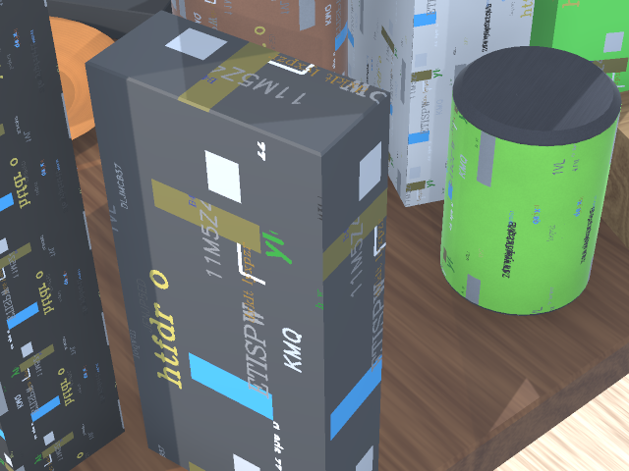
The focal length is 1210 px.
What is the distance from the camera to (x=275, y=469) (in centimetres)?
47.2

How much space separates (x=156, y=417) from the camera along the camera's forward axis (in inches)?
19.84

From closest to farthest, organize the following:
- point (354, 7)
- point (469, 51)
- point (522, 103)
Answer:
point (522, 103) → point (469, 51) → point (354, 7)

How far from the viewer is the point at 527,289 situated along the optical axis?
0.565 metres

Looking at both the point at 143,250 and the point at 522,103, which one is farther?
the point at 522,103

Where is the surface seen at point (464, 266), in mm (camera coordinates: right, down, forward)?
(71, 15, 573)

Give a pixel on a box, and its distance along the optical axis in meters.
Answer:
(246,246), 0.401 meters

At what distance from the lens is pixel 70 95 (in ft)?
2.362

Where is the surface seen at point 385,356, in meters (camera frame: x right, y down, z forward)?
(0.033, 0.056, 0.564)

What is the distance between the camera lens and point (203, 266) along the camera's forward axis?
1.382 feet

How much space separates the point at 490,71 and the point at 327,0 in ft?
0.287

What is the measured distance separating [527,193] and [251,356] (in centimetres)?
15.9

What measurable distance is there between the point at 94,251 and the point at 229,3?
0.150 m

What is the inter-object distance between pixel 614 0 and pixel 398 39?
10.6cm

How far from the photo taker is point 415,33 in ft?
1.879

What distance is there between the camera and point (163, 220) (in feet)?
1.375

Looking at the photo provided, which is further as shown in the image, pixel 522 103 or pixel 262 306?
pixel 522 103

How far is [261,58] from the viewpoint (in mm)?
393
